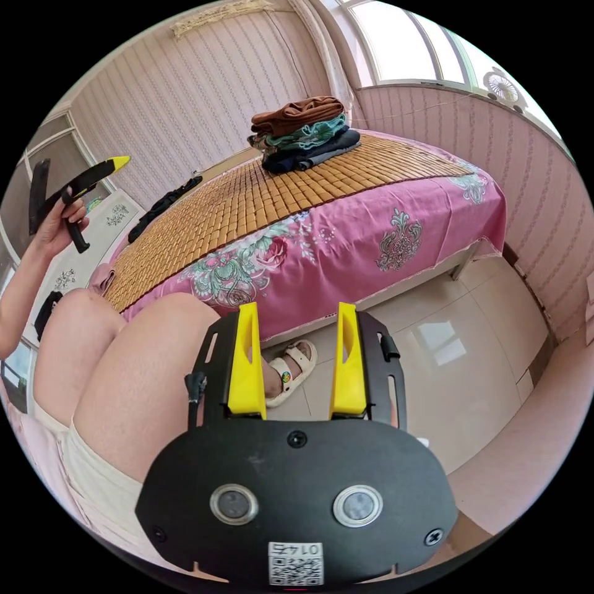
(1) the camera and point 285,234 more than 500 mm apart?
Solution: no
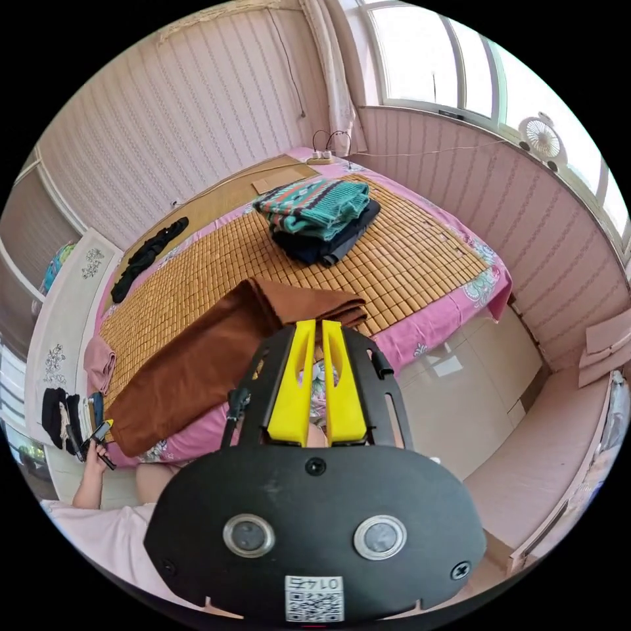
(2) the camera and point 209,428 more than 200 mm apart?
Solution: yes
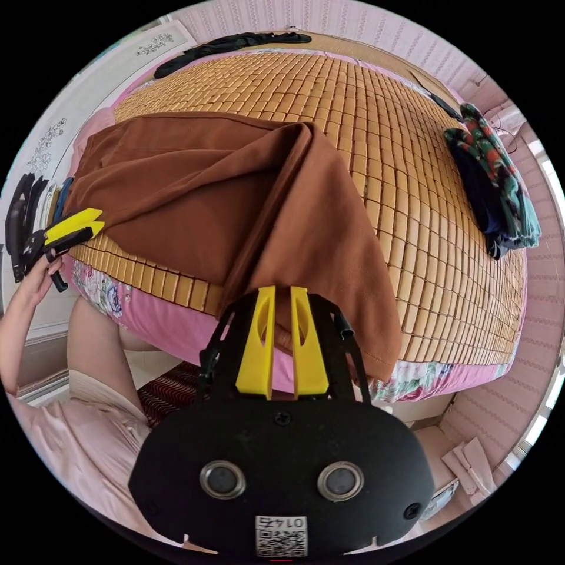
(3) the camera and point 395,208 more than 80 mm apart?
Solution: yes
